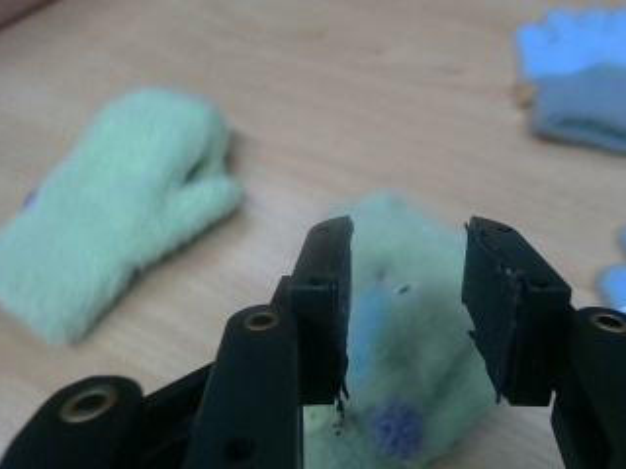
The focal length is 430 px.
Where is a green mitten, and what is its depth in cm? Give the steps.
Location: (137, 190)
Endpoints: (11, 314), (216, 109)
Span in pixels = √((216 − 11)² + (314 − 109)²) = 290 px
Physical span ≈ 10.9 cm
Depth = focal length × physical span / span in pixels = 430 × 10.9 / 290 = 16.2 cm
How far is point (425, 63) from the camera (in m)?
0.250
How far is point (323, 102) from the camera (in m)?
0.231
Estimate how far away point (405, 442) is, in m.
0.105
